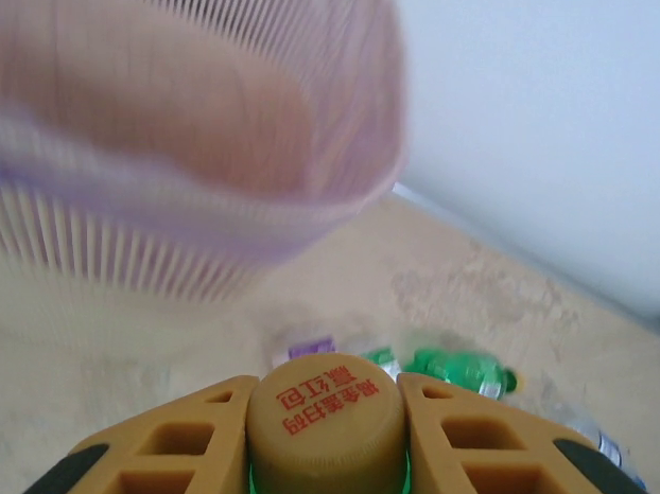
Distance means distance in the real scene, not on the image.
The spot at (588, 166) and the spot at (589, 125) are 3.2 inches apart.
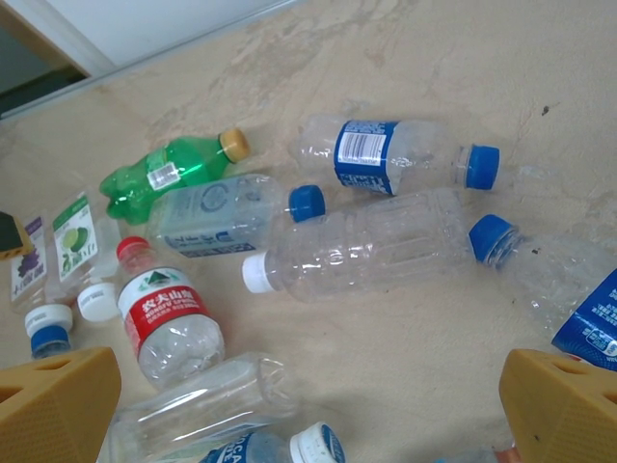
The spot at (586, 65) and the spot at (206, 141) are 12.9 inches apart.
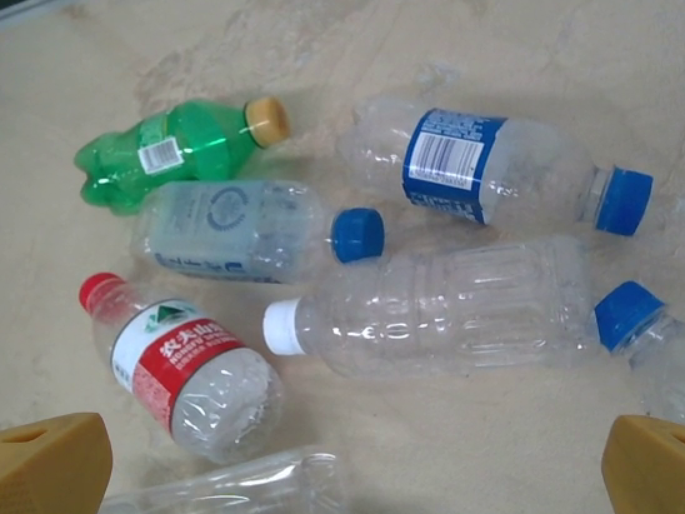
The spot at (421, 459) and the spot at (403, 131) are 6.7 inches apart.
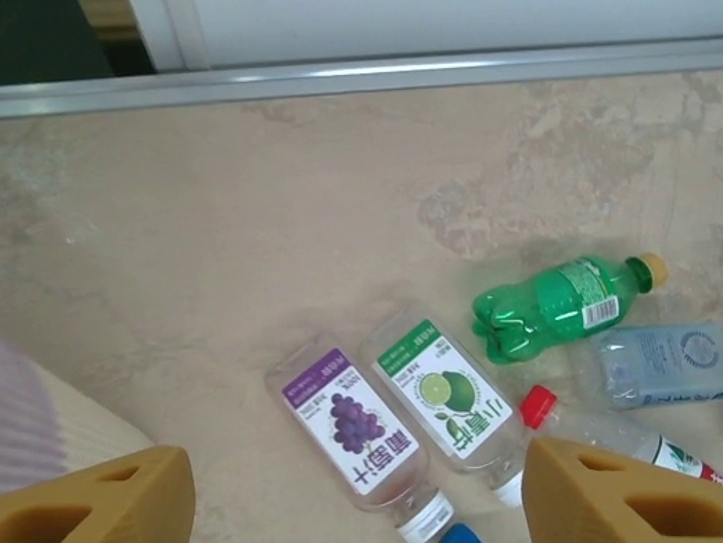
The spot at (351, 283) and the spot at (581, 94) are 12.6 inches apart.
